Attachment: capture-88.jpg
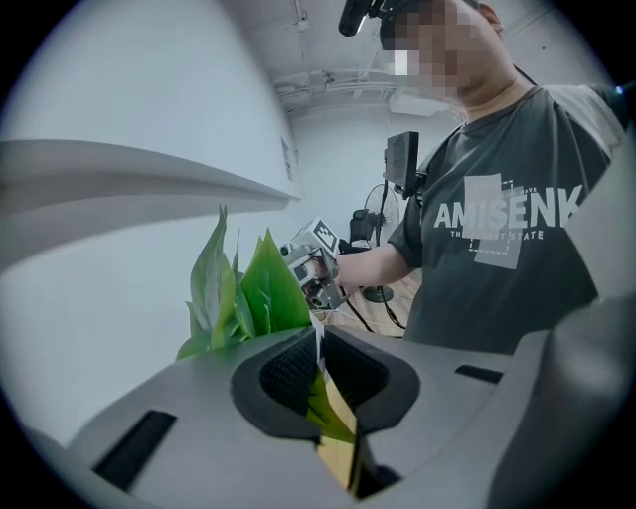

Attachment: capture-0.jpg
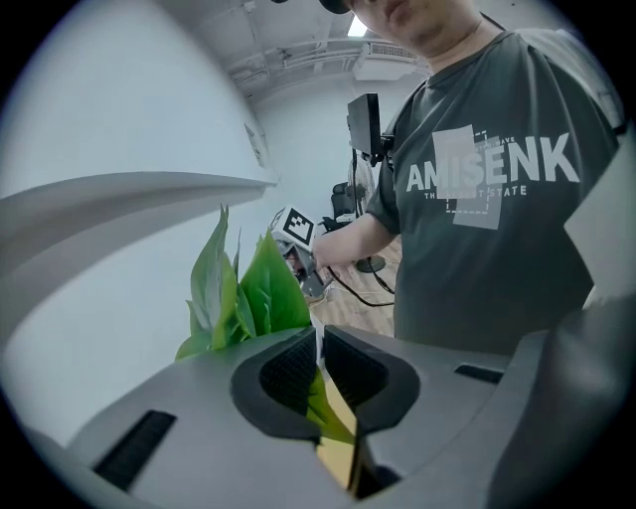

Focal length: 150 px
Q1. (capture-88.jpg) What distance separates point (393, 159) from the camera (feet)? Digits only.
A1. 0.7

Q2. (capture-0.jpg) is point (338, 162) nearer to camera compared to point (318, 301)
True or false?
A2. false

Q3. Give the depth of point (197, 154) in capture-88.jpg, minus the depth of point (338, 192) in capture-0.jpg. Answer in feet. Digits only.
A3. -6.7

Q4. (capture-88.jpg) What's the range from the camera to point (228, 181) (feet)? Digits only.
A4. 2.2

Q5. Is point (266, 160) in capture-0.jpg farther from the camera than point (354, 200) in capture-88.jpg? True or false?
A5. false

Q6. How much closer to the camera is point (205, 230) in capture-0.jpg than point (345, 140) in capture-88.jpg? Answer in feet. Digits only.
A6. 5.0

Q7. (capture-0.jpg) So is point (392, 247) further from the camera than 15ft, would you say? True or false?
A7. false

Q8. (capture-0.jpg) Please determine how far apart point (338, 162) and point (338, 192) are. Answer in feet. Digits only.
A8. 1.7

